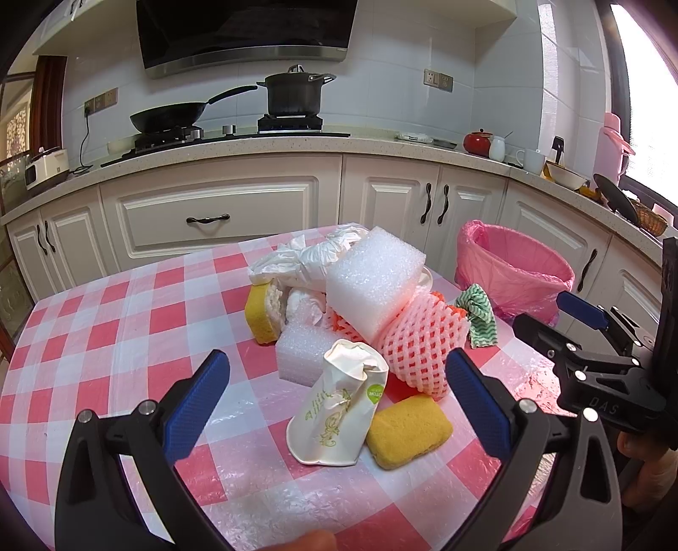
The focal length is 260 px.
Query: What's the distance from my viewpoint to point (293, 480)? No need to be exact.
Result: 6 in
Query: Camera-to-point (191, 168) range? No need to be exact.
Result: 22 in
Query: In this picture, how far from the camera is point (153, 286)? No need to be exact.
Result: 14 in
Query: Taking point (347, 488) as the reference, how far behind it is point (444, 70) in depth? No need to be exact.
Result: 31 in
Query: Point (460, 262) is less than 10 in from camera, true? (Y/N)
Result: N
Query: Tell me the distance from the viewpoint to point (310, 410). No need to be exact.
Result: 7 in
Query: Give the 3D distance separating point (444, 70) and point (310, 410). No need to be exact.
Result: 60 in
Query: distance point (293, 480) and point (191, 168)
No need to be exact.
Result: 27 in
